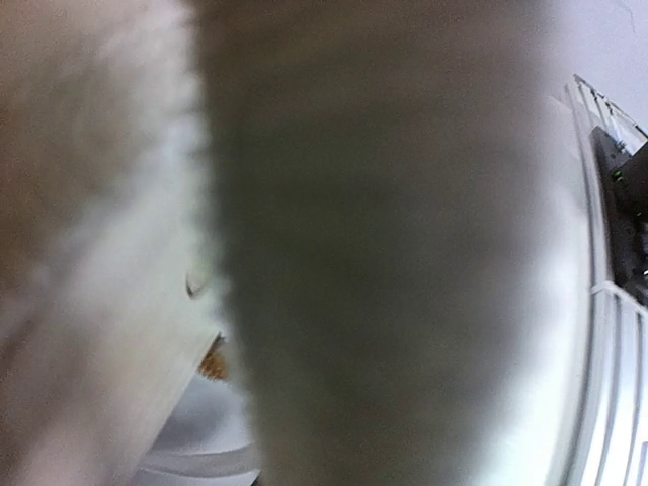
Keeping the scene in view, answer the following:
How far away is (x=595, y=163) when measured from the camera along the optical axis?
0.247 metres

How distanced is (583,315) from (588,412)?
63 mm

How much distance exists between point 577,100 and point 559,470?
39.1 centimetres

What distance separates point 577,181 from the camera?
0.769 feet

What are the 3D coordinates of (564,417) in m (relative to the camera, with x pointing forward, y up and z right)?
(0.132, -0.096, 0.133)

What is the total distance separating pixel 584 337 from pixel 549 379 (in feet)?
0.149

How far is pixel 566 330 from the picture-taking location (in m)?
0.159

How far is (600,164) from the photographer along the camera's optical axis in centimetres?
23.9

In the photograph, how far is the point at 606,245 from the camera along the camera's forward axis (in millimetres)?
192

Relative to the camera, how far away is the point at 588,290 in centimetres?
17.7

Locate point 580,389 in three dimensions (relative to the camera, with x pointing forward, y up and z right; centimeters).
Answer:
(14.1, -8.5, 15.0)

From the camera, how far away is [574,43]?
27.5 cm

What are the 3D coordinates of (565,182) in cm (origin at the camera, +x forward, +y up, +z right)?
(22.9, 4.5, 20.6)

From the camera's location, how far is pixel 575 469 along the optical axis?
11.3 centimetres

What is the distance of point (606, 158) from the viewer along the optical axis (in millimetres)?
233
